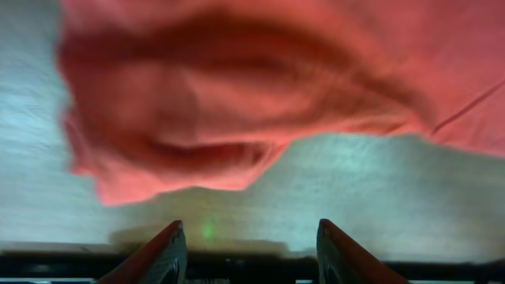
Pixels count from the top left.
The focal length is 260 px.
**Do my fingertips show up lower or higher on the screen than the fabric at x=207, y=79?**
In the frame, the fingertips appear lower than the fabric at x=207, y=79.

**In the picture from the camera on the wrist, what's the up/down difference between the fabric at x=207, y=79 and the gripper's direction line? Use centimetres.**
In the wrist view, the vertical jog that puts the tool tip in line with the fabric at x=207, y=79 is 4.4 cm up.

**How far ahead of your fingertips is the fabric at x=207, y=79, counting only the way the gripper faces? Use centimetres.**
The approach depth from the fingertips to the fabric at x=207, y=79 is about 6.0 cm.

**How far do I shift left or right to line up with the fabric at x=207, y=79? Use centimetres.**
Taken left-right from the claw, the fabric at x=207, y=79 is located 2.2 cm left.

